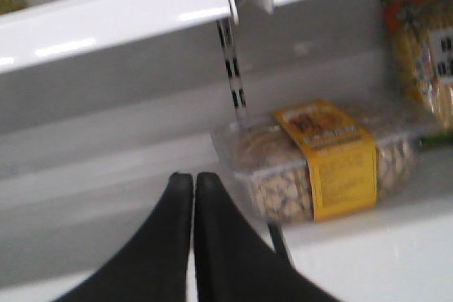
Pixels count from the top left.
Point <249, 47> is 17.0 cm above the shelf.
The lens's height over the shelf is 30.3 cm.
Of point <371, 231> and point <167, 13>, point <167, 13> is higher.
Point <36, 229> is 0.0 cm above the shelf.
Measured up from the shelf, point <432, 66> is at 10.1 cm.
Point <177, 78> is 15.1 cm above the shelf.
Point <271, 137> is 8.7 cm above the shelf.
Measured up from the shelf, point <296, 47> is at 15.2 cm.
